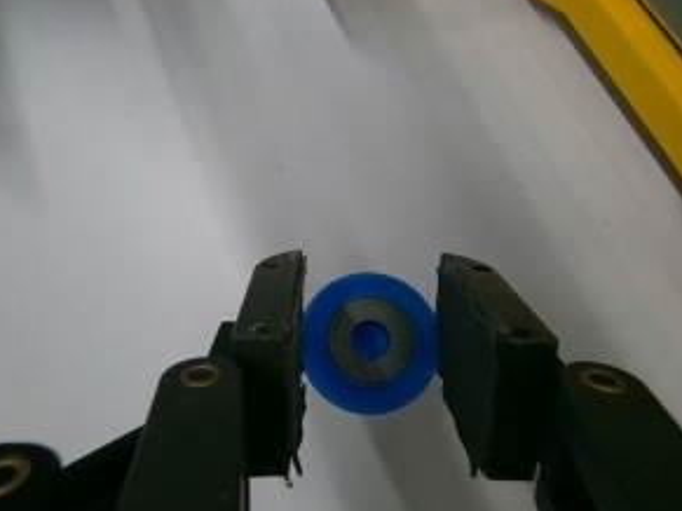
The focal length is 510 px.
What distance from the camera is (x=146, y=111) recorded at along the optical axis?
0.17 metres

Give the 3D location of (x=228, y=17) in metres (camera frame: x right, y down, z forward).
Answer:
(-0.042, -0.089, 0.189)

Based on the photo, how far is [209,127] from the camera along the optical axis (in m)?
0.17

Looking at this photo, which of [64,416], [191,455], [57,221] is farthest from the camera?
[57,221]

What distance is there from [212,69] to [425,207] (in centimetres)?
9.1

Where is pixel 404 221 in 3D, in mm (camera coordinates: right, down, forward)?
(20, -11, 161)

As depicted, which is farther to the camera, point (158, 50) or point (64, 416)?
point (158, 50)

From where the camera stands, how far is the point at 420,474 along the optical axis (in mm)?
136

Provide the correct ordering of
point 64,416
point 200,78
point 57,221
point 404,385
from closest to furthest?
point 404,385 → point 64,416 → point 57,221 → point 200,78

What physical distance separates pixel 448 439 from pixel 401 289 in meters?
0.07

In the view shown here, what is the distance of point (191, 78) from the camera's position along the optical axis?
0.18m

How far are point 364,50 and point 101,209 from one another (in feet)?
0.35

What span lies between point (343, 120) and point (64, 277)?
103 mm

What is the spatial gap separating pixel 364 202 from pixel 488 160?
4.4cm

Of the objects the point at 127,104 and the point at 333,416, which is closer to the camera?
the point at 333,416

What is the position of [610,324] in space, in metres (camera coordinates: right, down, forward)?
(0.079, 0.020, 0.152)

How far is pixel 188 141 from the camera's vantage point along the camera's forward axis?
0.557ft

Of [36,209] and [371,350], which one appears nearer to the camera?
[371,350]

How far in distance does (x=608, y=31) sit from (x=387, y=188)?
0.09m

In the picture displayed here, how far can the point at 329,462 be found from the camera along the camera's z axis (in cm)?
13.6

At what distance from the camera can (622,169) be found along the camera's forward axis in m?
0.17

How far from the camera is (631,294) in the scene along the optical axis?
0.508 feet

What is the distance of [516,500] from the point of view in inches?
5.29
